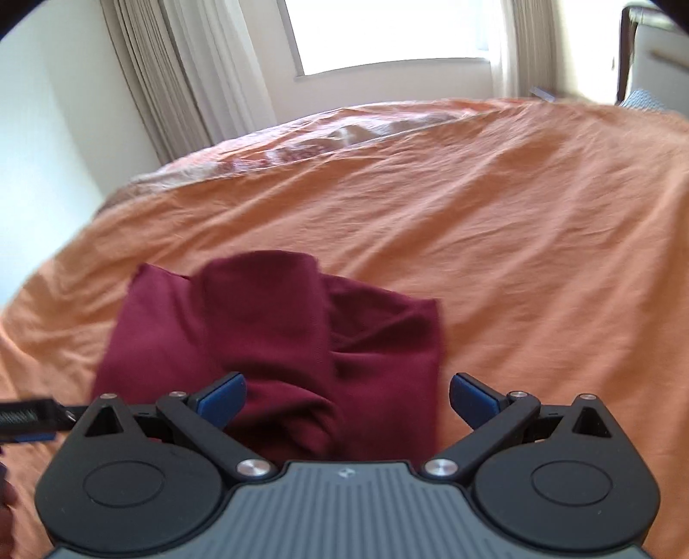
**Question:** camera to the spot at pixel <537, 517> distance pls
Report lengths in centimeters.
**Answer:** About 3.8 cm from the camera.

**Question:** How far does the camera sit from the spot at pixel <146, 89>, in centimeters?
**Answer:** Depth: 176.9 cm.

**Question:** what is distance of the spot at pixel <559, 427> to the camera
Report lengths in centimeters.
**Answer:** It's about 6.6 cm away.

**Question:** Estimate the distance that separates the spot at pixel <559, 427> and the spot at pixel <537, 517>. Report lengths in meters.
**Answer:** It's about 0.036 m.

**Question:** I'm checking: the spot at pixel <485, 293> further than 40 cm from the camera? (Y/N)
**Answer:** N

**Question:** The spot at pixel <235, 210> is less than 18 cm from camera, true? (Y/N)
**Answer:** N

